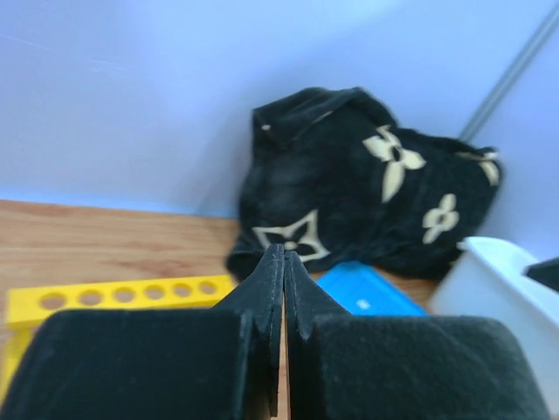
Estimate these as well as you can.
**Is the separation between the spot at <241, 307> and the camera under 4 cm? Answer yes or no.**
No

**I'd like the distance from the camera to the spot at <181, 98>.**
Roughly 54.9 cm

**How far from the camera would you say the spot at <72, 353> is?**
Roughly 3.1 cm

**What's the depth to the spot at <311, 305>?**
Roughly 8.5 cm

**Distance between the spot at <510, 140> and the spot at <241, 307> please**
Roughly 97.1 cm

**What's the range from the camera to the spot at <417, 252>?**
Roughly 74.0 cm

